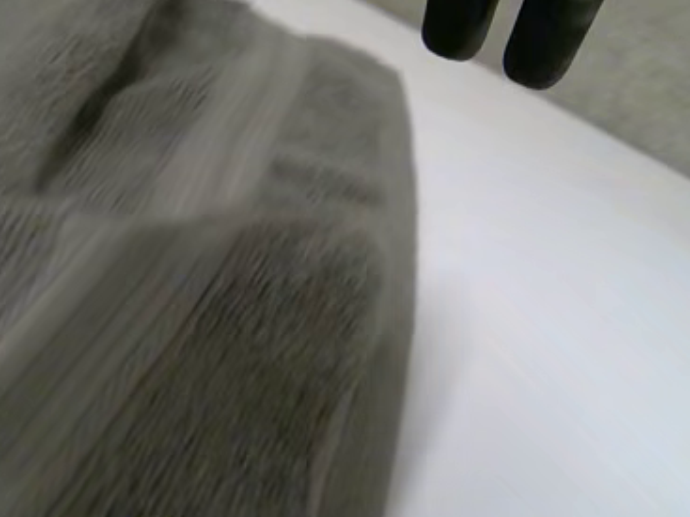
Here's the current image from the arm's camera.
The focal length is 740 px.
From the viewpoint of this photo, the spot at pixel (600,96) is 0.608 m away.
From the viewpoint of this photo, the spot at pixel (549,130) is 0.560 m away.
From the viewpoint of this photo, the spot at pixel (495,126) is 0.523 m away.
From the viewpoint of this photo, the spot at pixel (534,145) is 0.528 m away.
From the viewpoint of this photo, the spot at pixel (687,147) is 0.600 m away.
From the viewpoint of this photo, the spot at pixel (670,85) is 0.587 m away.
